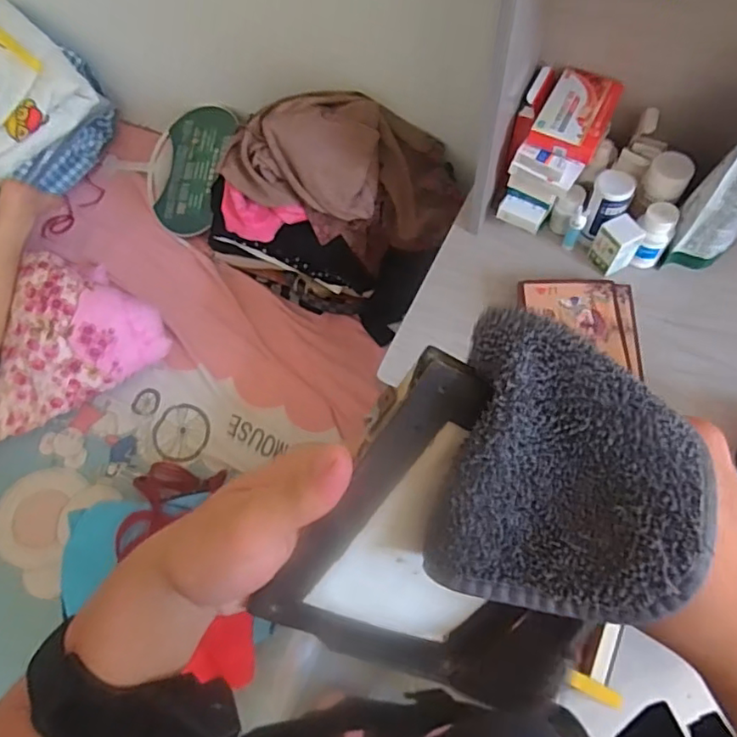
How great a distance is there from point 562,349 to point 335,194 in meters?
0.74

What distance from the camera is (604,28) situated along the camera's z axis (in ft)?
2.50

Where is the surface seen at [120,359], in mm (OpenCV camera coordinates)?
(-429, -15, 1007)

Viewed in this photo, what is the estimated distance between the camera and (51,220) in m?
1.19

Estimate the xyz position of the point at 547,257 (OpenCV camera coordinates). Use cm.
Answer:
(24.9, -15.4, 81.0)

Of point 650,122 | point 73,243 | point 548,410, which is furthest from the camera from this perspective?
point 73,243

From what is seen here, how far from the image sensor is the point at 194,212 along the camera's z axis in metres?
1.17

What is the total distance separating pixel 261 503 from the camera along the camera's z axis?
0.790ft

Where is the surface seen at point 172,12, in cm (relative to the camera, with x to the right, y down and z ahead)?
(-49.3, -89.7, 146.4)

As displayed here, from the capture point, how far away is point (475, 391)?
22.7cm

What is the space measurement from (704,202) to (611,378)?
1.929 feet

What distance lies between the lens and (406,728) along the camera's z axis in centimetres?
41.6

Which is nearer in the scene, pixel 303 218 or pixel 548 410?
pixel 548 410

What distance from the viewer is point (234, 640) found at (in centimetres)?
75.0

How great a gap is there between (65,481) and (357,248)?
24.66 inches

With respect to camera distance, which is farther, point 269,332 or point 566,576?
point 269,332

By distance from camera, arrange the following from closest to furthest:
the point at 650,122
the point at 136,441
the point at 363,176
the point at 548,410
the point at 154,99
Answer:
the point at 548,410
the point at 650,122
the point at 363,176
the point at 136,441
the point at 154,99

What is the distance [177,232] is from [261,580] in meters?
1.04

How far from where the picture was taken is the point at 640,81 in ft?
2.52

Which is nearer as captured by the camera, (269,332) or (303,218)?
(303,218)

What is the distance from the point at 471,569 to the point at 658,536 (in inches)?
2.83

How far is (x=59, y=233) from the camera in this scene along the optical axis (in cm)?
121.7

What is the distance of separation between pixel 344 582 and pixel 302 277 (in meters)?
0.81
